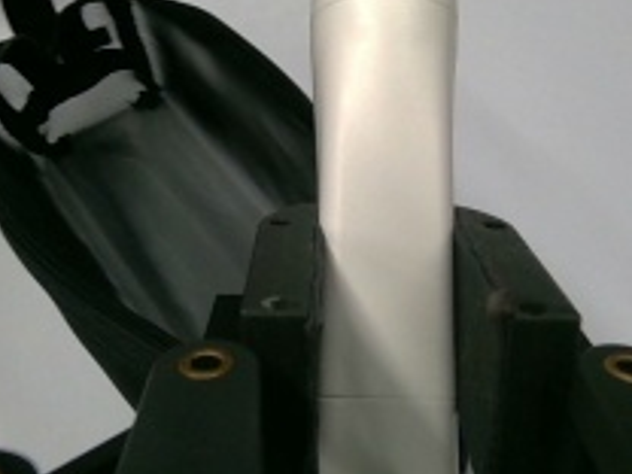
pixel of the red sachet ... not in frame
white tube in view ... yes
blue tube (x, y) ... no blue tube in this image
